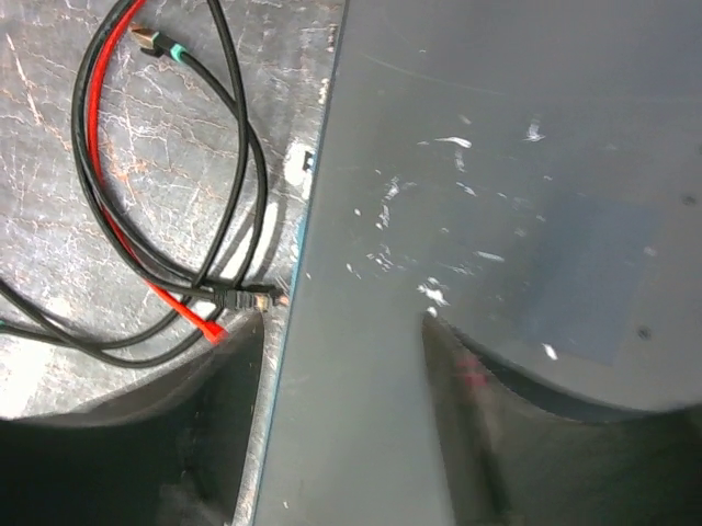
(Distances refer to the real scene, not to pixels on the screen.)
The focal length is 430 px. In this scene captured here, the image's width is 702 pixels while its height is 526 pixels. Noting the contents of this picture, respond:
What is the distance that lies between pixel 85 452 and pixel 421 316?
210mm

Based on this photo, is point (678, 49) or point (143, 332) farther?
point (143, 332)

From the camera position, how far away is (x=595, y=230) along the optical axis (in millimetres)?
220

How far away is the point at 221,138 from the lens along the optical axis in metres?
0.297

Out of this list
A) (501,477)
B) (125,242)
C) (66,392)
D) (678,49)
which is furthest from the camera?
(66,392)

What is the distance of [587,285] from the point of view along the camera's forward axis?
225mm

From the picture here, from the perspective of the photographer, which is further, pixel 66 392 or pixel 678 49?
pixel 66 392

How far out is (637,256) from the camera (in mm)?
217

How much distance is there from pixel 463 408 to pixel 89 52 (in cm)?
34.9

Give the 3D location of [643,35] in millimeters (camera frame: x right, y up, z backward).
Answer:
(141, 109, -203)

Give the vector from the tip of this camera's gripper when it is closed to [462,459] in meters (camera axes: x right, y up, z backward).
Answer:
(0.027, -0.023, 0.053)

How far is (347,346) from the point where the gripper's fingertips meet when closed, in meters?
0.111

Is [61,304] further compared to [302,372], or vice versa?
[61,304]

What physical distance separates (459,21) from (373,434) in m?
0.236

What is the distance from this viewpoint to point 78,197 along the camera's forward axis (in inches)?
12.85

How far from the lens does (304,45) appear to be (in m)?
0.278

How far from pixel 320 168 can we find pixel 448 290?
100mm

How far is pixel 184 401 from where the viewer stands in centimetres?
7.7

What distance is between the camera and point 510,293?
0.764ft

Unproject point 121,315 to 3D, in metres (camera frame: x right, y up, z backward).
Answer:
(-0.178, -0.040, -0.334)

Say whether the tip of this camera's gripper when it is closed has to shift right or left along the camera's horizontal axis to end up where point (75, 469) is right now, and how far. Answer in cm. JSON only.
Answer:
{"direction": "left", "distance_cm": 3.0}

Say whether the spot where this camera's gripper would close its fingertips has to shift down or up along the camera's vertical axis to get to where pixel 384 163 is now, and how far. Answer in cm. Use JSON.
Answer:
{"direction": "up", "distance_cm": 7.6}

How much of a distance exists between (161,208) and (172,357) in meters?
0.112

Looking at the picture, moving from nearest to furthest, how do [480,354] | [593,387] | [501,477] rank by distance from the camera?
[501,477] → [480,354] → [593,387]

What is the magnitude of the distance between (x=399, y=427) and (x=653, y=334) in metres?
0.146

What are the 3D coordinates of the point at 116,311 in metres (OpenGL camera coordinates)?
(-0.182, -0.038, -0.334)

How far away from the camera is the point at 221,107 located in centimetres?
29.5
